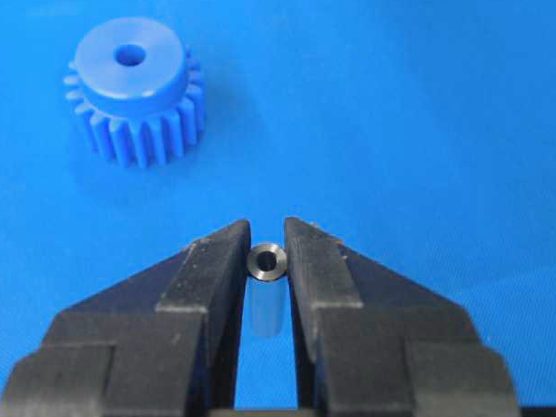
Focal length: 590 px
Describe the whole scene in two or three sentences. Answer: Two dark gripper fingers reach in from the bottom of the view, with a small pale cylinder upright between their tips. A blue toothed gear with a raised round hub sits towards the upper left. Everything rests over a plain, bright blue surface.
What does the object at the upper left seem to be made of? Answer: Blue plastic
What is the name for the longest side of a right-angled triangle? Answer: The hypotenuse
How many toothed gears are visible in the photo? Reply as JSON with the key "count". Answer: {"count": 1}
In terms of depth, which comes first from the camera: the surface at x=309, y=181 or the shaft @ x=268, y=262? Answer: The shaft @ x=268, y=262
